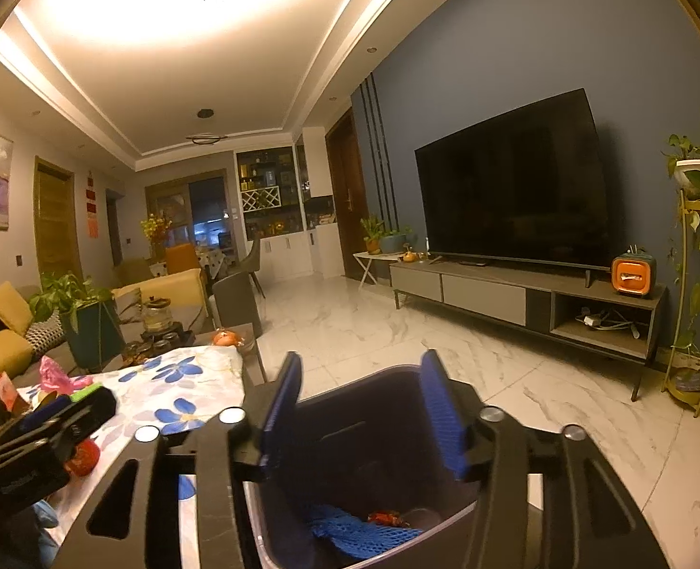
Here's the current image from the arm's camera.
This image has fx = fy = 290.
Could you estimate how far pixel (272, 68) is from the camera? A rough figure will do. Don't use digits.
two thousand five hundred fifty-six millimetres
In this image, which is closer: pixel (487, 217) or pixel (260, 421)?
pixel (260, 421)
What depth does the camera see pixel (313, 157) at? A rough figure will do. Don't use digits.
four thousand four hundred eight millimetres
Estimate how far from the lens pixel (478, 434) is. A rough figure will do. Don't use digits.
sixty-seven millimetres
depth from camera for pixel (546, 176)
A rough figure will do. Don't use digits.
one thousand one hundred forty-five millimetres
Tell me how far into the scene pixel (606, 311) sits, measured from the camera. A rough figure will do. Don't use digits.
nine hundred fifty-six millimetres
